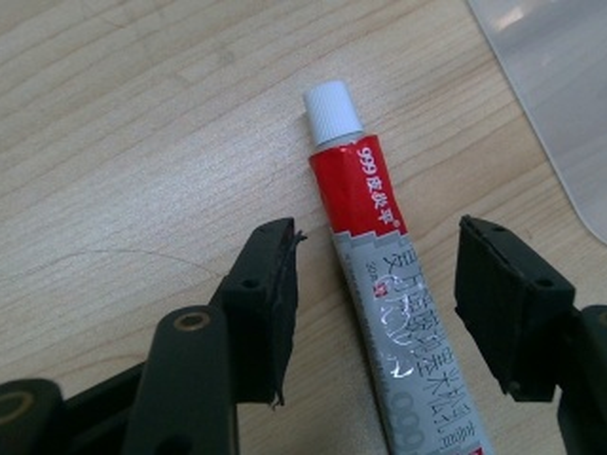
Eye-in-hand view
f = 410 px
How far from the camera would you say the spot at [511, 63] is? 13.7 centimeters from the camera.
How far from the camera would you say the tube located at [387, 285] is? 11.6 centimeters from the camera.
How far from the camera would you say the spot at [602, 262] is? 13.7 centimeters from the camera.
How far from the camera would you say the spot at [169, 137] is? 13.2 centimeters from the camera.
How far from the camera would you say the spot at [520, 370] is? 7.3 centimeters from the camera.
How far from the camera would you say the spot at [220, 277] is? 13.1 centimeters from the camera.
